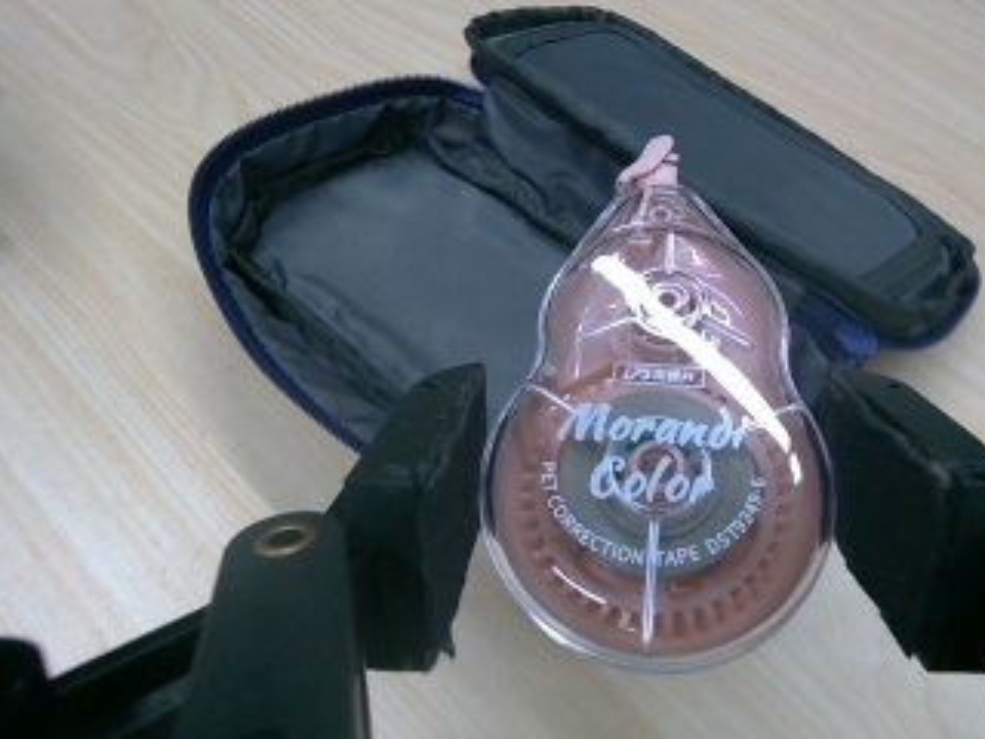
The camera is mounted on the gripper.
Query: Can the hand, opened 2 cm, get around the pink correction tape dispenser near x=657, y=497? Answer yes or no.
Result: No
Query: Report the longest visible dimension of the pink correction tape dispenser near x=657, y=497. (in cm)
Result: 6.1
Query: Give me the range from the camera to the pink correction tape dispenser near x=657, y=497. (in cm)
Result: 8.5
